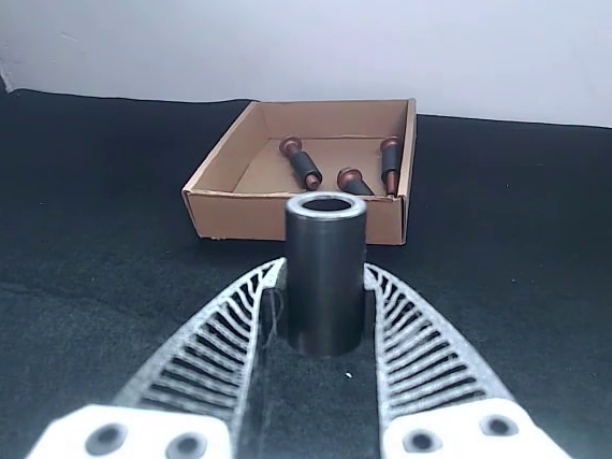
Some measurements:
1. How much jaw opening does the dark sleeve require, in centimetres?
1.9 centimetres wide.
2. Give me a length estimate for the dark sleeve. (in centimetres)
around 4.1 centimetres
3. Give the depth of the dark sleeve relative to the camera. (in centimetres)
About 11.6 centimetres from the camera.
